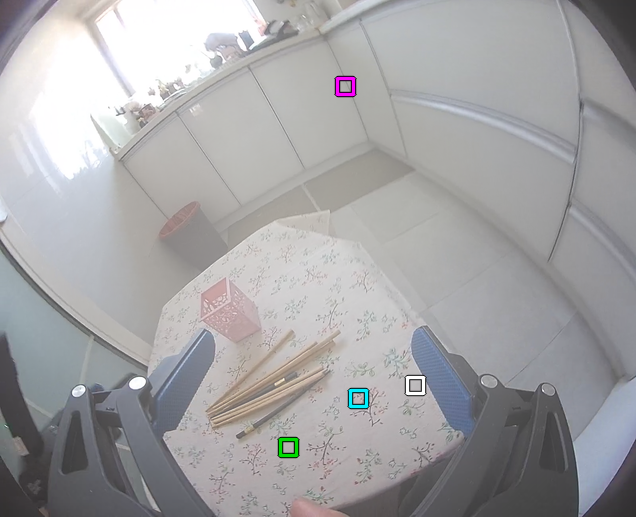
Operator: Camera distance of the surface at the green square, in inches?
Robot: approx. 11.3 in
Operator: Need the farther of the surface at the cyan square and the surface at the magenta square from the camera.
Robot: the surface at the magenta square
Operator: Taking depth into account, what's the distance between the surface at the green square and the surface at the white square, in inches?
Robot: approx. 8.1 in
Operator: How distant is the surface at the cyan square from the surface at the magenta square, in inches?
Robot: approx. 51.3 in
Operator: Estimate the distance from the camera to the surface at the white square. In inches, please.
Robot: approx. 11.1 in
